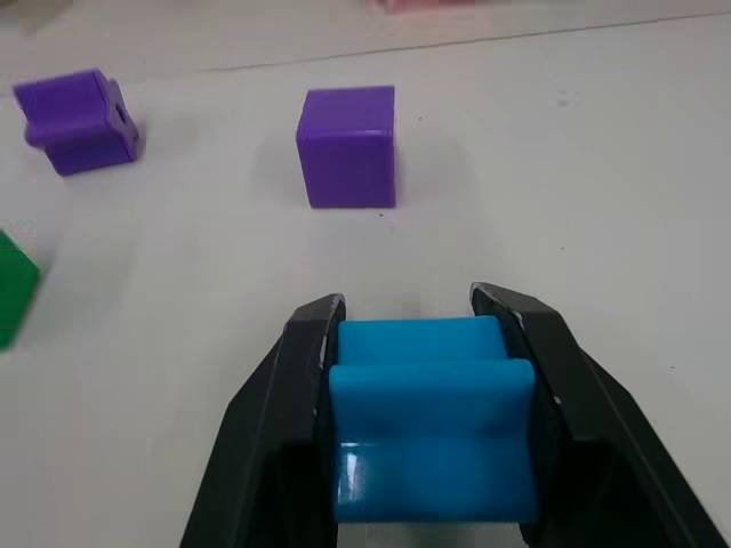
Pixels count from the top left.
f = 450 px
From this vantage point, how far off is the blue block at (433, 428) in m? around 0.067 m
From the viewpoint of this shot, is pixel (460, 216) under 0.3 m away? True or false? true
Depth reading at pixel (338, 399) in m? around 0.067 m
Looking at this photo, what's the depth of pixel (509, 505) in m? around 0.064 m
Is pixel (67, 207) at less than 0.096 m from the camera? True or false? false
